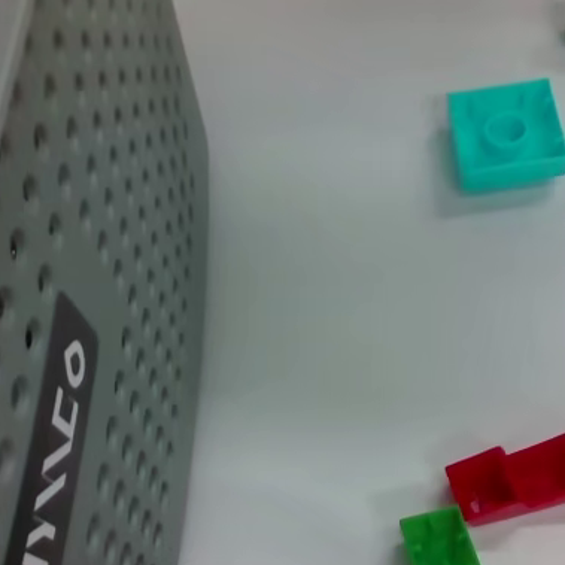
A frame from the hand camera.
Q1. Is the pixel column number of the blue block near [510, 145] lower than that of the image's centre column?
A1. no

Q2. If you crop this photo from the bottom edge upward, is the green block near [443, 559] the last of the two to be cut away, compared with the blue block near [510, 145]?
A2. no

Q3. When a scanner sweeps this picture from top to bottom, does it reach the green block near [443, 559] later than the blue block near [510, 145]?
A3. yes

